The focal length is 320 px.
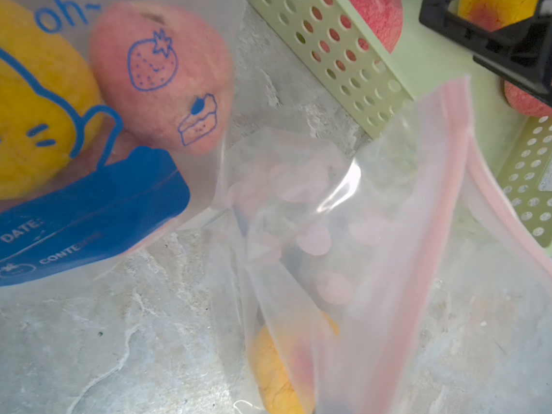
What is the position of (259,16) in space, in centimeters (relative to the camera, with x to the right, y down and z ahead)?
(-0.9, -12.5, 24.4)

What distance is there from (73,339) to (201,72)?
6.54 inches

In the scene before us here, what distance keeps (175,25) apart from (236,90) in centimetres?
10.1

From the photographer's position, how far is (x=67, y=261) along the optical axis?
0.17 meters

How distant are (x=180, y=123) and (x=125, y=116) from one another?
0.77 inches

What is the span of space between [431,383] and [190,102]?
29.6 centimetres

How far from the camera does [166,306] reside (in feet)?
0.73

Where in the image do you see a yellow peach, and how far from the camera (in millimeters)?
[278, 375], 209 millimeters

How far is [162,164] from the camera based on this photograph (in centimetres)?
15.3

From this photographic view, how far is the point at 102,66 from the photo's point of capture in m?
0.13

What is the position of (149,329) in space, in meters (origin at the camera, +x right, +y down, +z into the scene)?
(-0.078, 0.074, 0.221)

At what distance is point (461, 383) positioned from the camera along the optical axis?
0.28m

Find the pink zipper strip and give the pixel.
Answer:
(455, 174)

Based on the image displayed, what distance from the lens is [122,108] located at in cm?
13.5

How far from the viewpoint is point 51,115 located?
123mm

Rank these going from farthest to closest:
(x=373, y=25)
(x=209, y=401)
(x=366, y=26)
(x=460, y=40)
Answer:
(x=209, y=401) → (x=373, y=25) → (x=366, y=26) → (x=460, y=40)

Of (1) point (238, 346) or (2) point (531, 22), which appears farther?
(1) point (238, 346)

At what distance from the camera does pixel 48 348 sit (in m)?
0.21
